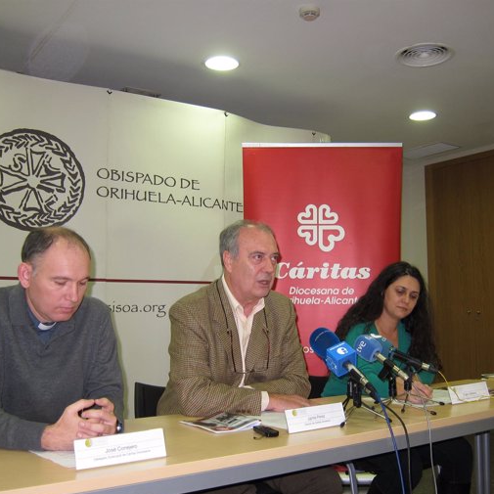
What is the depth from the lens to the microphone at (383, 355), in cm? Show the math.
Edges: (354, 348), (408, 375)
True size across the line of sight ≈ 20.4 cm
Size in pixels = √((408 − 354)² + (375 − 348)²) = 60 px
Focal length ≈ 590 px
Distance from the camera = focal length × true size ÷ size in pixels = 590 × 20.4 ÷ 60 = 200.6 cm
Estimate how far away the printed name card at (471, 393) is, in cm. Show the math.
Edges: (449, 395), (488, 389)
True size across the line of sight ≈ 16.7 cm
Size in pixels = √((488 − 449)² + (395 − 389)²) = 39 px
Distance from the camera = focal length × true size ÷ size in pixels = 590 × 16.7 ÷ 39 = 252.6 cm
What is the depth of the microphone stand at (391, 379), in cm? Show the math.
Edges: (402, 370), (402, 412)
True size across the line of sight ≈ 13.9 cm
Size in pixels = 412 − 370 = 42 px
Distance from the camera = focal length × true size ÷ size in pixels = 590 × 13.9 ÷ 42 = 195.3 cm
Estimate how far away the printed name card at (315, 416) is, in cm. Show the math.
Edges: (285, 422), (345, 413)
True size across the line of sight ≈ 18.5 cm
Size in pixels = √((345 − 285)² + (422 − 413)²) = 61 px
Distance from the camera = focal length × true size ÷ size in pixels = 590 × 18.5 ÷ 61 = 178.9 cm
